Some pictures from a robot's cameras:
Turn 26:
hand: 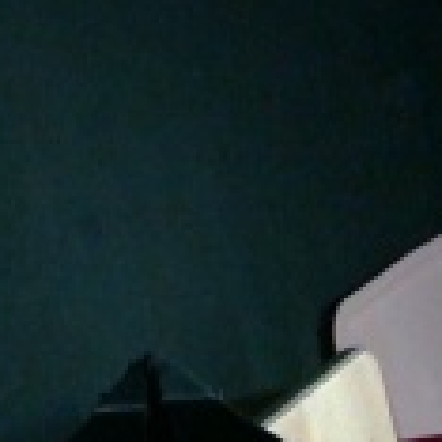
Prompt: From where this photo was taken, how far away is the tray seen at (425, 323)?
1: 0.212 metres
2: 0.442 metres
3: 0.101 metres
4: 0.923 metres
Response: 2

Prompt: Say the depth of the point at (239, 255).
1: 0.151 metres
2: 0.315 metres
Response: 2

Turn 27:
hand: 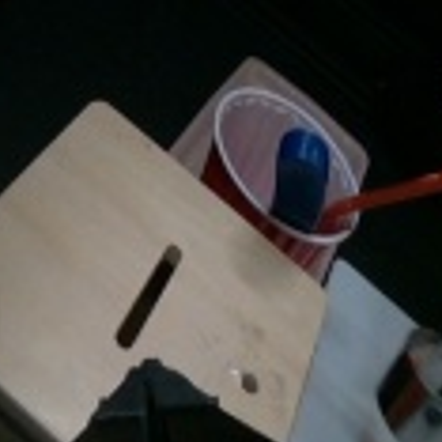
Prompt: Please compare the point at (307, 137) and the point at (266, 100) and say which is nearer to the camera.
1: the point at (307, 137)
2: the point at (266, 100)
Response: 1

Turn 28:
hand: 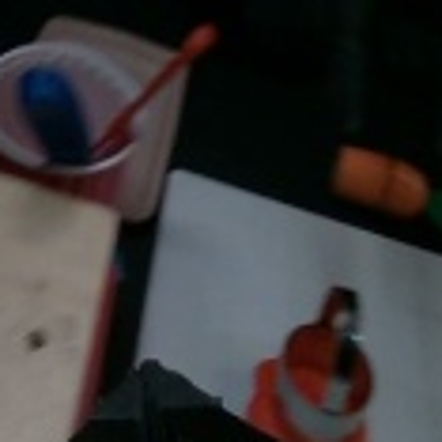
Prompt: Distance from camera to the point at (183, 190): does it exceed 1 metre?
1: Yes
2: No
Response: 2

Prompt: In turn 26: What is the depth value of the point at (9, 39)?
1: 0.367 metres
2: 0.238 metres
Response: 2

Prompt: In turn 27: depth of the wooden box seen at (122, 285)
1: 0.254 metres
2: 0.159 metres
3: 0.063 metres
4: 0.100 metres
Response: 1

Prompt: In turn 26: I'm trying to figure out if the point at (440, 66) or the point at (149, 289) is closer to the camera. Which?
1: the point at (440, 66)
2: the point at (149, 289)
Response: 2

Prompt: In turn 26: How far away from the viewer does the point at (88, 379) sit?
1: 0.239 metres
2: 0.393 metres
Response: 1

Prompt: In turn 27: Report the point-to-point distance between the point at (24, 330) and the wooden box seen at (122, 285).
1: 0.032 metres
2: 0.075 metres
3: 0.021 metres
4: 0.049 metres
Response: 4

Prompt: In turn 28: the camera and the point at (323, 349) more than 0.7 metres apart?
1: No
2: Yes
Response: 1

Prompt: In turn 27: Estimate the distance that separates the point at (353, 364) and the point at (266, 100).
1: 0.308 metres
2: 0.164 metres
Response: 2

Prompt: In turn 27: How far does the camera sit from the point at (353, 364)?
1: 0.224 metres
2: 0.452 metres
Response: 2

